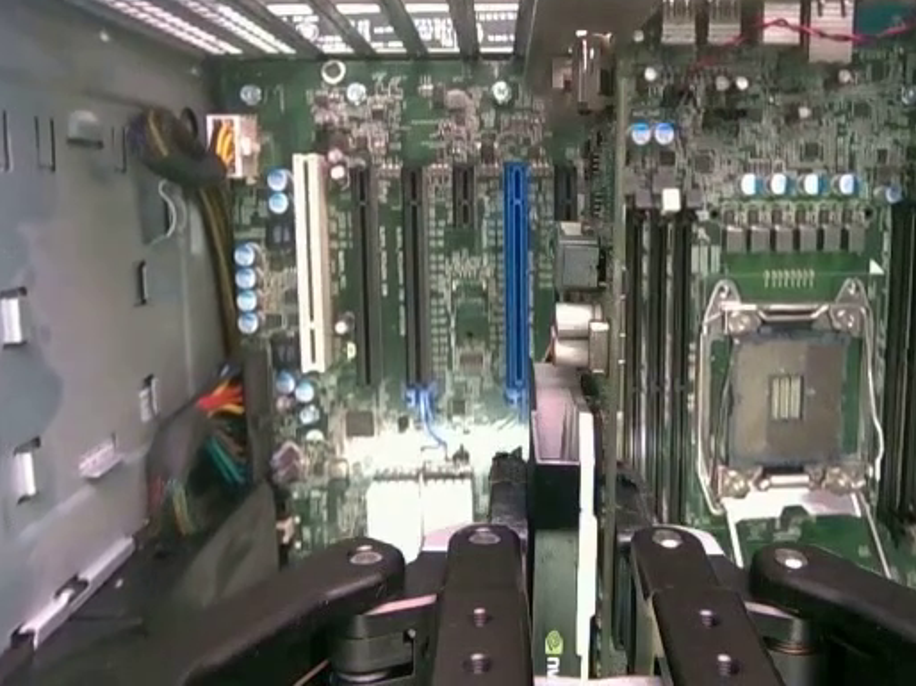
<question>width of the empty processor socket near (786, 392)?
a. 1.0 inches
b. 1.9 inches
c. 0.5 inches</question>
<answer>b. 1.9 inches</answer>
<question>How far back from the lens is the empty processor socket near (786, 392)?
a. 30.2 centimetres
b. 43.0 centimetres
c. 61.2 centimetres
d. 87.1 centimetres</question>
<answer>a. 30.2 centimetres</answer>
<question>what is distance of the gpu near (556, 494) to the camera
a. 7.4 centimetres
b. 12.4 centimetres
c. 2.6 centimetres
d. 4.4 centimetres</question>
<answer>b. 12.4 centimetres</answer>
